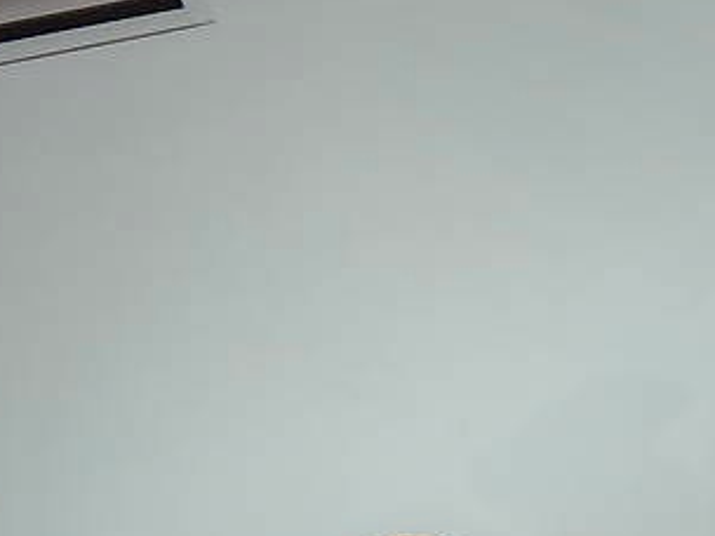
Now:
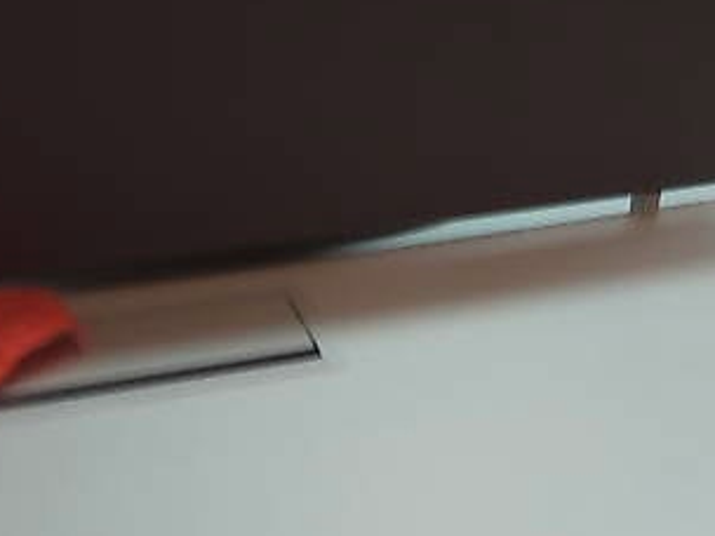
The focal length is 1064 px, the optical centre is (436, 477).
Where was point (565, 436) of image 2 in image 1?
[493, 131]
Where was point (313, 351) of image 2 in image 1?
out of view
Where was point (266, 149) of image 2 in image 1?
out of view
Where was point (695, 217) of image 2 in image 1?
out of view
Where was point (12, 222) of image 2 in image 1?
out of view
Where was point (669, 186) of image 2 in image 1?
out of view
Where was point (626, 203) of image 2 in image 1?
out of view
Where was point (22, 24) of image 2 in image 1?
out of view
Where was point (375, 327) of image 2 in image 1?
out of view
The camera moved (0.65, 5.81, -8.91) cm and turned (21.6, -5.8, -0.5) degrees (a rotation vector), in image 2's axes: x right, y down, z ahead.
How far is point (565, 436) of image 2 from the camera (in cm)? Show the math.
In image 1: (493, 131)
Lens distortion: small
With the camera's turn undone = (493, 131) rotated by (-21.6, 5.8, 0.5) degrees = (599, 544)
Shift in y = 544 - 436 = 108 px
Pixels from centre = 544 - 477 = 67 px
Depth = (focal length * move down - pixels from centre * move ahead) / shift = (1064 * 5.81 - 67 * (-8.91)) / 108 = (6181.84 - (-596.97)) / 108 = 6778.81 / 108 = 62.8 cm
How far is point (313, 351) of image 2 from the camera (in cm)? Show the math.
In image 1: out of view, so can't triangulate
Depth ≈ 69.3 cm
